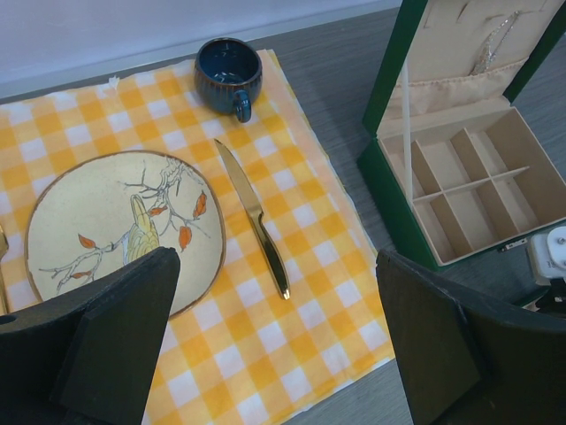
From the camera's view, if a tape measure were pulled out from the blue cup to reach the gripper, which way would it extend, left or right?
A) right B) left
A
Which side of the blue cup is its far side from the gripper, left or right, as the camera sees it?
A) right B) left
B
